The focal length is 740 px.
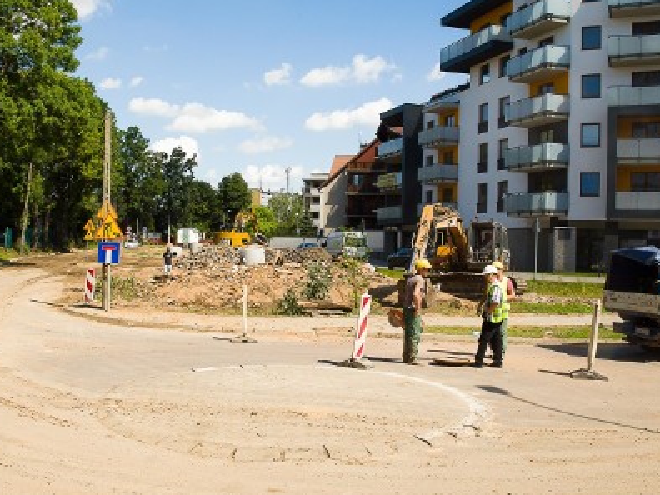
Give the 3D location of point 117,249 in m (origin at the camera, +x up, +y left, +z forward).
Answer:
(-0.05, 6.72, 23.02)

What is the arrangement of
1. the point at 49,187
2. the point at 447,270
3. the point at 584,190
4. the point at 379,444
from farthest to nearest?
the point at 49,187
the point at 584,190
the point at 447,270
the point at 379,444

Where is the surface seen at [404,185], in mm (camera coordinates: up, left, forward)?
(5736, -6845, 68888)

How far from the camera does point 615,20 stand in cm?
4444

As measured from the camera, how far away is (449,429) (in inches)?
346

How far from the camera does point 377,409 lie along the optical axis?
31.9 ft

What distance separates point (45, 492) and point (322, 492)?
231cm

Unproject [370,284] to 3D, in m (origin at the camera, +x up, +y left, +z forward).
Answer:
(-1.47, -1.61, 29.65)

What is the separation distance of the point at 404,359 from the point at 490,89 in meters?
43.5

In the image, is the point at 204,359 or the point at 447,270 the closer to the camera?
the point at 204,359

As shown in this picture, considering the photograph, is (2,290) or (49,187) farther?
(49,187)

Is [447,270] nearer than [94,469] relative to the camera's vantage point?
No

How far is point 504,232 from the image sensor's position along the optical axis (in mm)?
29276

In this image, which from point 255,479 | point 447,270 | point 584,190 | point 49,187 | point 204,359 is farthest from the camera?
point 49,187

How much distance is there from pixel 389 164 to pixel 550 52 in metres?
30.2

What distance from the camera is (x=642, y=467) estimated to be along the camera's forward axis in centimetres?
750

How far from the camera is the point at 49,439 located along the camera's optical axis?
778 cm

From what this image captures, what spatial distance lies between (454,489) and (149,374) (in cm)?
683

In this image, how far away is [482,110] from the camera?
55.9 metres

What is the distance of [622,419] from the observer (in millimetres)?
9872

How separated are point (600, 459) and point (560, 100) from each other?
135 feet

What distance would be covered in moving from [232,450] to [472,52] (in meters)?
50.8

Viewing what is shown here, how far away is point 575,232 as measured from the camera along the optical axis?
4516cm
